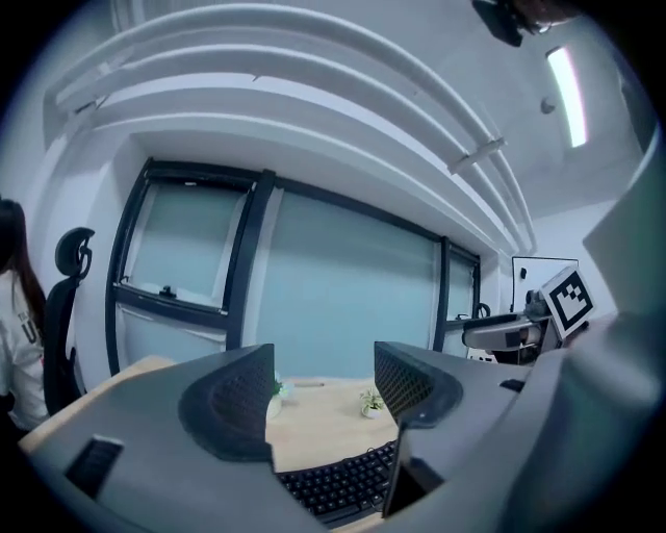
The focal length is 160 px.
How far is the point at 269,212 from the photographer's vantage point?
0.888m

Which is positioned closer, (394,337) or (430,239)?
(394,337)

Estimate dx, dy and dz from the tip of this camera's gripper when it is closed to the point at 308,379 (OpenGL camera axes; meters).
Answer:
(-0.104, -0.422, -0.465)

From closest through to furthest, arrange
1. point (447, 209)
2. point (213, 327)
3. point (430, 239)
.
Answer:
point (213, 327)
point (447, 209)
point (430, 239)

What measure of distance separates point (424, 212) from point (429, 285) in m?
0.667

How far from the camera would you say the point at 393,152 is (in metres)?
0.785

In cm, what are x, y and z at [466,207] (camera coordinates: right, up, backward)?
(117.3, 51.4, -106.5)

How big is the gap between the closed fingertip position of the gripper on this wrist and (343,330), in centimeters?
95.5

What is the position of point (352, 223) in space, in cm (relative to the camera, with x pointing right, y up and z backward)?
(14.7, 30.9, -108.3)

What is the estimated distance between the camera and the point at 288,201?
948 millimetres

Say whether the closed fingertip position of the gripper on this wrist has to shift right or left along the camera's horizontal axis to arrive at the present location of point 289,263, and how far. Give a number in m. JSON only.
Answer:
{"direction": "left", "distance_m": 0.257}

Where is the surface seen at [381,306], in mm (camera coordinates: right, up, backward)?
(366, -292, -1101)

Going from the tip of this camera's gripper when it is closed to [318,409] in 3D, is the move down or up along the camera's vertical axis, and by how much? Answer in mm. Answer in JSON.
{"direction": "down", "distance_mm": 401}

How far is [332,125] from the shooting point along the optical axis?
26.35 inches

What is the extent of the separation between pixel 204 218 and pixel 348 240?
3.020ft

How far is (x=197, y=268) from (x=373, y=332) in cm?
120.2

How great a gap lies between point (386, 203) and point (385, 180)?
0.789ft

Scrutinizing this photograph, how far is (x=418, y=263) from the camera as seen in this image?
1.271 meters

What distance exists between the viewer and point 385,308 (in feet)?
3.648

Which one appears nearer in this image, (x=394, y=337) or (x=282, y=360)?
(x=282, y=360)

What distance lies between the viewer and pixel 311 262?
0.963 metres

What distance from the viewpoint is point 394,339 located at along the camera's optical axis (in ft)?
3.668

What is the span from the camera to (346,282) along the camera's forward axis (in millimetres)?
1025

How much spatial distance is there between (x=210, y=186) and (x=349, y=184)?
33.14 inches

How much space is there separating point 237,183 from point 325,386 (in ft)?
3.671

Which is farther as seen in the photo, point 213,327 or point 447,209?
point 447,209

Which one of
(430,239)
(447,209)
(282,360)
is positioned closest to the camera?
(282,360)
